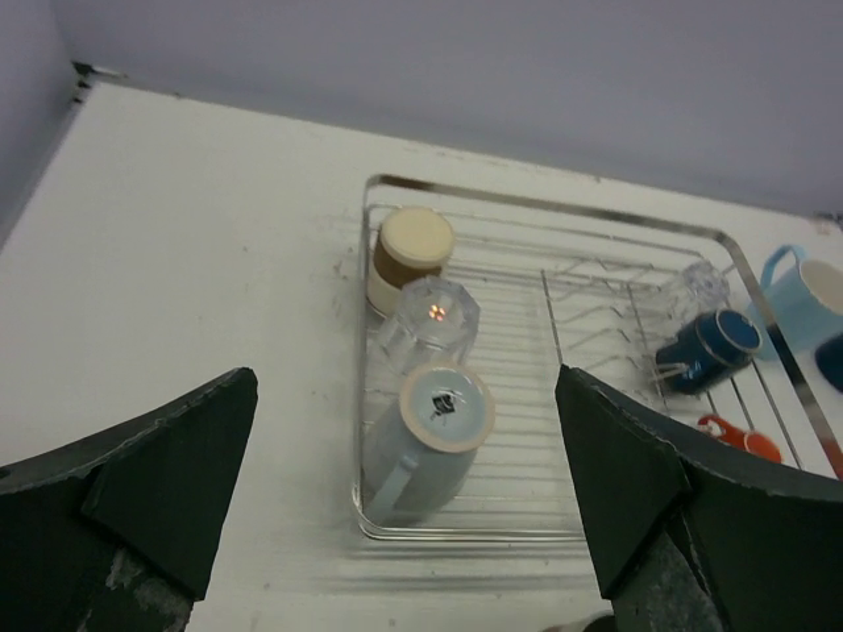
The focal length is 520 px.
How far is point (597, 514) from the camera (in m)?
0.116
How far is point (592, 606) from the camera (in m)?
0.408
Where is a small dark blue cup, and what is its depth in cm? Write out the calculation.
Location: (718, 342)
Edges: (664, 381), (750, 320)
Apparent span = √((750 - 664)² + (381 - 320)²) = 105 px
Physical span ≈ 9.6 cm
Distance = focal length · physical span / apparent span = 520 · 9.6 / 105 = 47.5 cm
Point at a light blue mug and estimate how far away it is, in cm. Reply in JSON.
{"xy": [806, 299], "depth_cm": 53.4}
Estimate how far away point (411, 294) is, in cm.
39.1
